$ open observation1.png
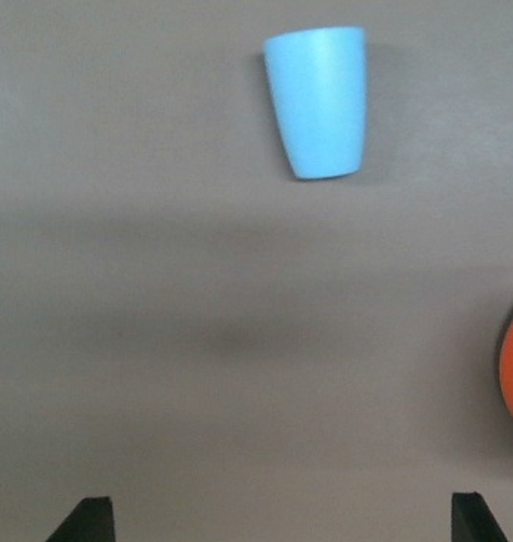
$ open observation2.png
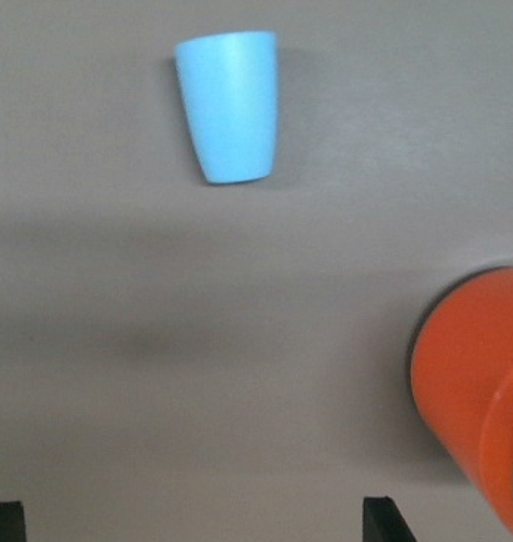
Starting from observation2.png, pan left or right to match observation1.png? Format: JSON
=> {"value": "left"}
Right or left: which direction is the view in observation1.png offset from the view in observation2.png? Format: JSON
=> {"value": "left"}
